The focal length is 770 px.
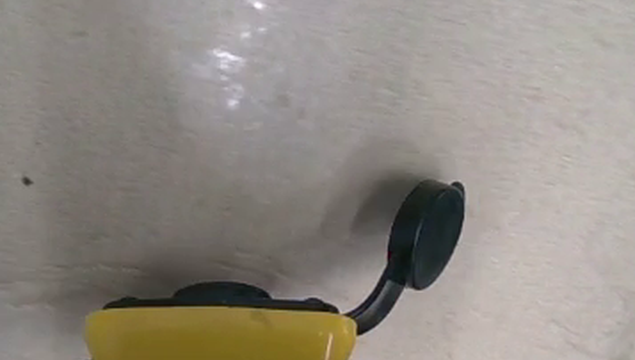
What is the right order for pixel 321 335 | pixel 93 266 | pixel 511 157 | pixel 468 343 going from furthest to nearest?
pixel 468 343 → pixel 511 157 → pixel 93 266 → pixel 321 335

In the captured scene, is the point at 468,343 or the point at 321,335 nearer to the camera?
the point at 321,335

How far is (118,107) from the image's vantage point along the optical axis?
13.6 cm

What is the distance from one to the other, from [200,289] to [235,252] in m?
0.019

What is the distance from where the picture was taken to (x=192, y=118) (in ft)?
0.467

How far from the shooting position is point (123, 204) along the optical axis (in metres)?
0.145

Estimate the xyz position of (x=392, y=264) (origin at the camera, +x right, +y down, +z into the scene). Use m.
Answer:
(0.015, 0.017, 0.157)

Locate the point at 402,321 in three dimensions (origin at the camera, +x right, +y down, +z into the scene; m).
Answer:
(0.020, 0.035, 0.187)

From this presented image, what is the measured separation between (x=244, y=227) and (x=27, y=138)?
0.047 m

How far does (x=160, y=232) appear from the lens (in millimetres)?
150

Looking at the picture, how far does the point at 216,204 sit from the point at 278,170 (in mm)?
14

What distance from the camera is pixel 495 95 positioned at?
166 mm

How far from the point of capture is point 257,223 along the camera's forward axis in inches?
6.22

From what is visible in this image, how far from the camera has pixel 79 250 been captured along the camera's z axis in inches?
5.74

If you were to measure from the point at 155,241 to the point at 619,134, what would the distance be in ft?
0.361

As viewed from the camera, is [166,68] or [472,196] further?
[472,196]

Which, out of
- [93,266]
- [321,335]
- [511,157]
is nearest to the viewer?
[321,335]

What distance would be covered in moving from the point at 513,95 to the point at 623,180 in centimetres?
4.5

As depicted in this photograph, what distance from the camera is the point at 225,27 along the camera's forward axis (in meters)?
0.137

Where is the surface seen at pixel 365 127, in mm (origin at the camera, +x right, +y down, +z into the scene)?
(9, -10, 157)

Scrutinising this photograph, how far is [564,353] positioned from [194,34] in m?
0.143

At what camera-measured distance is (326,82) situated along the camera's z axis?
149mm

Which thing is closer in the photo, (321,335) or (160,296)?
(321,335)
